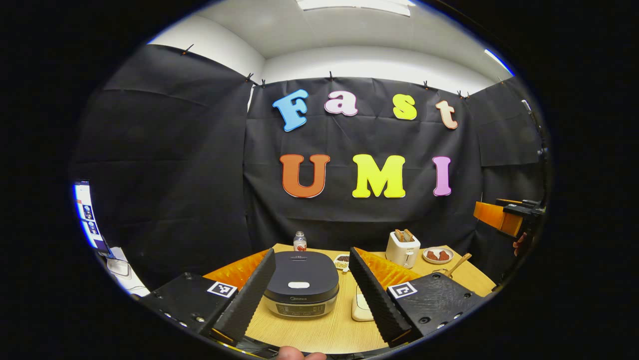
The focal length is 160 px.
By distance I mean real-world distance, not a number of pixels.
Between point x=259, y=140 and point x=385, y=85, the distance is 1.023 m.
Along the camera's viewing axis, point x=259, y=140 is 0.970 m out.
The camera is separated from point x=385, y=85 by 0.906 m.
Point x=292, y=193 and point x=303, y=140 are 0.384 m apart.
